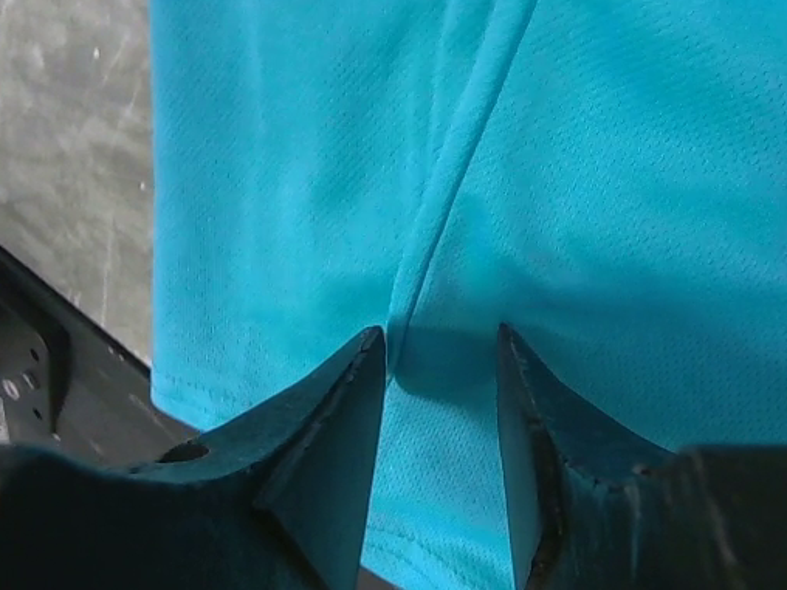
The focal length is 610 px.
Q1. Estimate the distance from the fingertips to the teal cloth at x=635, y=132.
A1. approx. 6.7 centimeters

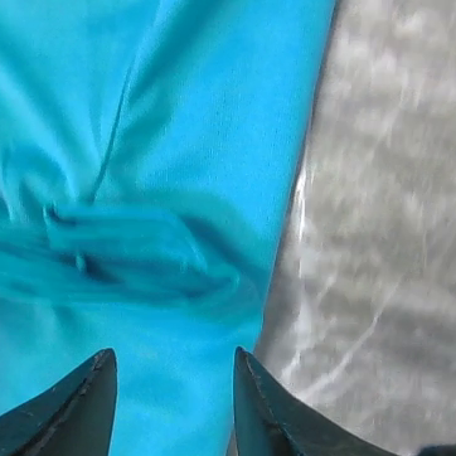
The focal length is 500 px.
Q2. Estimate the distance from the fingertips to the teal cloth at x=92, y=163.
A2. approx. 10.8 centimeters

